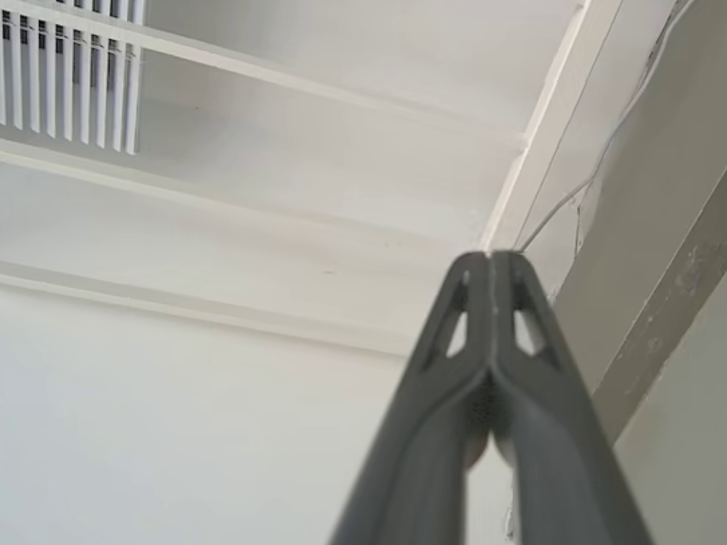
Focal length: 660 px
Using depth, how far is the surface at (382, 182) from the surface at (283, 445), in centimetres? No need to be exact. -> Approx. 43 cm
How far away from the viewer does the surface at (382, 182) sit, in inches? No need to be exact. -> Approx. 43 in
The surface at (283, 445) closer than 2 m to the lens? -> Yes
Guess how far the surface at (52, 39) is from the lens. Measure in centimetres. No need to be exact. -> Approx. 81 cm
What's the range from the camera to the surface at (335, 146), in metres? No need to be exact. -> Approx. 1.06 m
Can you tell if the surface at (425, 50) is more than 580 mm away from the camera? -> Yes
